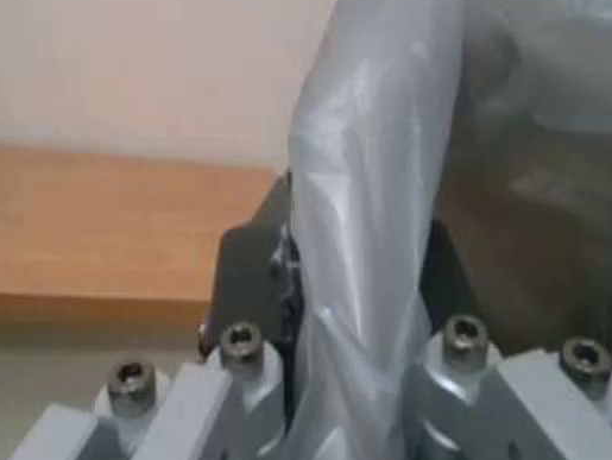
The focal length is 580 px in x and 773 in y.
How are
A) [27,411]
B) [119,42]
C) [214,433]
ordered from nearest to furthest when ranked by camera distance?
[214,433] → [27,411] → [119,42]

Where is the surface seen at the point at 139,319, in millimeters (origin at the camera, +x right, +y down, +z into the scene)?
(-100, 40, 342)

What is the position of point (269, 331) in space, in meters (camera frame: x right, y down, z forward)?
(-0.007, 0.014, 0.107)

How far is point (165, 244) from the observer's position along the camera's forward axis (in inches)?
16.28

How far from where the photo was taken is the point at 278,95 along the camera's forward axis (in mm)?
670

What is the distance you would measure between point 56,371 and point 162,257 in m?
0.087

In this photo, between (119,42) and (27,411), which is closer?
(27,411)

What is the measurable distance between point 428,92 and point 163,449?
80 millimetres

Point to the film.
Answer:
(567, 70)

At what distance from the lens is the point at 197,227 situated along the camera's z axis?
0.458m

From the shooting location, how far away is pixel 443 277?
0.117m

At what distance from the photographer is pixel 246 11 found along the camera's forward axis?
634 mm

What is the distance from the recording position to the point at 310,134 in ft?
0.398

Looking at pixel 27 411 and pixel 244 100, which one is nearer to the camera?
pixel 27 411

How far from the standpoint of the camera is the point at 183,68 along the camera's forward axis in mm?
633

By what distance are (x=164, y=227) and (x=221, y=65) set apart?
24.0 cm

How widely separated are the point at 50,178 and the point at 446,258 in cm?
47.0

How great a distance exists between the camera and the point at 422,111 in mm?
125
